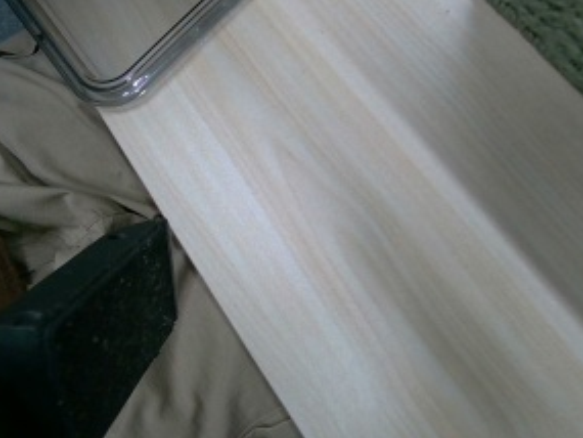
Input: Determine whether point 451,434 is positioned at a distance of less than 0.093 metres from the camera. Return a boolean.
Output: False
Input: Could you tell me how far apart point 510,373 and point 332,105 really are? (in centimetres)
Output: Best guess: 13.5 centimetres.
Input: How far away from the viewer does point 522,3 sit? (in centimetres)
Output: Somewhere near 15.9 centimetres.
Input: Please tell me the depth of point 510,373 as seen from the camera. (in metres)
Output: Estimated at 0.164 metres.
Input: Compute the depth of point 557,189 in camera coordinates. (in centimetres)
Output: 16.6 centimetres, roughly.
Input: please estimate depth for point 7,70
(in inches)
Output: I'd estimate 11.6 inches.
